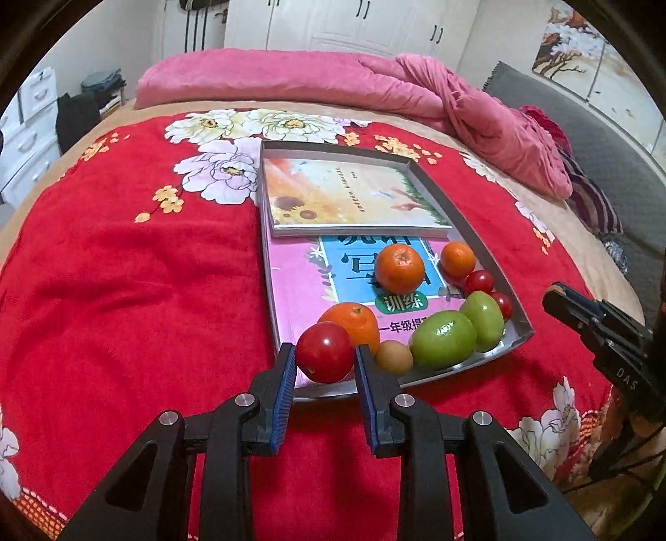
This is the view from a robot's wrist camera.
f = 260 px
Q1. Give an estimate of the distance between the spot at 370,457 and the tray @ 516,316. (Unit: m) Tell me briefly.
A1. It comes to 0.188 m.

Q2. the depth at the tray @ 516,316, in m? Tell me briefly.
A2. 0.201 m from the camera.

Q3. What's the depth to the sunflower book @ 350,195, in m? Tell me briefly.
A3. 0.275 m, roughly.

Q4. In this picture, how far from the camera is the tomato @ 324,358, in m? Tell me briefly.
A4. The depth is 0.110 m.

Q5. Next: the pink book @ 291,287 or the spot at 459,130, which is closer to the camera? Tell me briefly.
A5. It looks like the pink book @ 291,287 is nearer.

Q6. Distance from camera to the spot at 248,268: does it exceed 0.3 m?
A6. no

